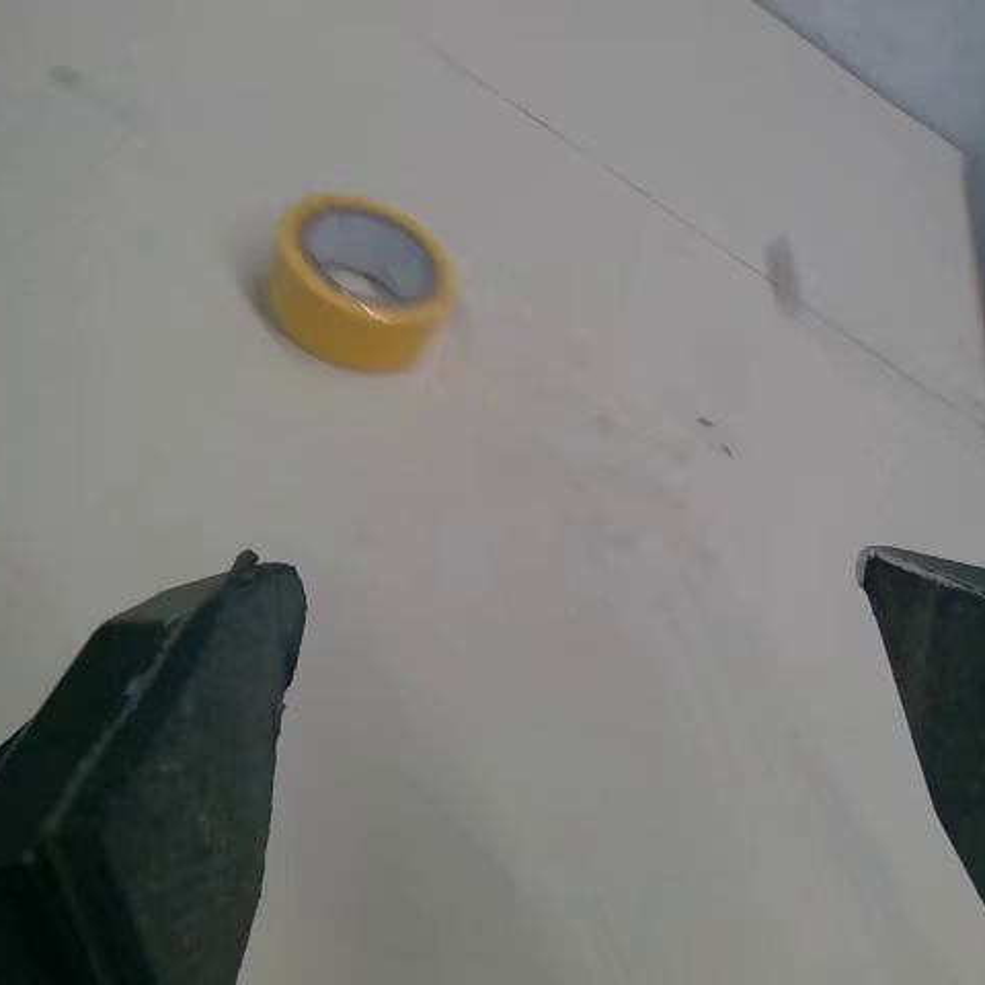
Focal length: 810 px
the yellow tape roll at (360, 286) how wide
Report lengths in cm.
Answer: Approximately 4.3 centimetres.
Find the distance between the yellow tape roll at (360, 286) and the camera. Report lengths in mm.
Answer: Its depth is about 215 millimetres.
